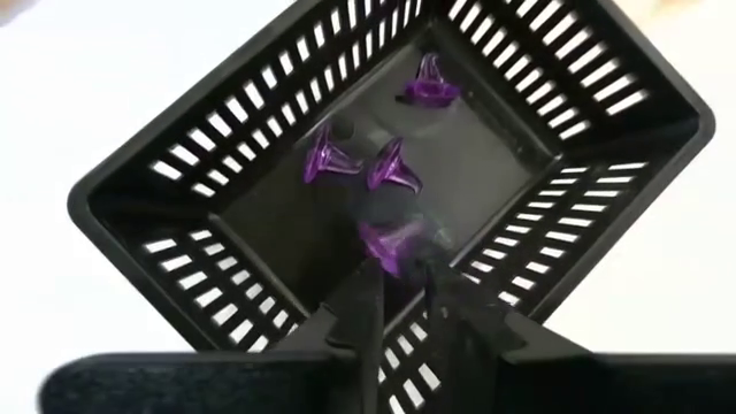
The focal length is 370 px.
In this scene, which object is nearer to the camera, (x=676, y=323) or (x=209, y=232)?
(x=209, y=232)

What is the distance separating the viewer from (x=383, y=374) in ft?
0.413

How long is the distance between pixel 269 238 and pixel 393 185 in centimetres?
5.4

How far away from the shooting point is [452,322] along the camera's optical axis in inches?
3.05

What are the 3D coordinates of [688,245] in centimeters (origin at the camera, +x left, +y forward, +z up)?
(-14.5, 16.8, -1.6)

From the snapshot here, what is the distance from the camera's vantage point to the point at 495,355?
0.191 ft

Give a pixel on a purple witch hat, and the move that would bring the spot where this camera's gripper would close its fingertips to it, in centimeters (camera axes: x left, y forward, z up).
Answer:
[395, 243], offset (0.0, 4.1, 0.6)

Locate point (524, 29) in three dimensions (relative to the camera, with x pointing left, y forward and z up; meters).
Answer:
(-0.056, 0.135, 0.066)

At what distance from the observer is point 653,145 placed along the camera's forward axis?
0.122 meters

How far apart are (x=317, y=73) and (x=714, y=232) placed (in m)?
0.191

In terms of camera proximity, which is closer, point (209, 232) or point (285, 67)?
point (285, 67)

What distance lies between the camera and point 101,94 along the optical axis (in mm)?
149

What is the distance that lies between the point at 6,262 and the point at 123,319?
49 millimetres

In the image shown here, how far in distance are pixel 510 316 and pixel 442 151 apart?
0.096m

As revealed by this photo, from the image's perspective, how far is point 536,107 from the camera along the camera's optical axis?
6.07 inches

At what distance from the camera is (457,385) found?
0.076 meters

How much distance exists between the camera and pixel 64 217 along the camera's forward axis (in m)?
0.144

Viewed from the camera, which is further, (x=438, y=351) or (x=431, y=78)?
(x=431, y=78)
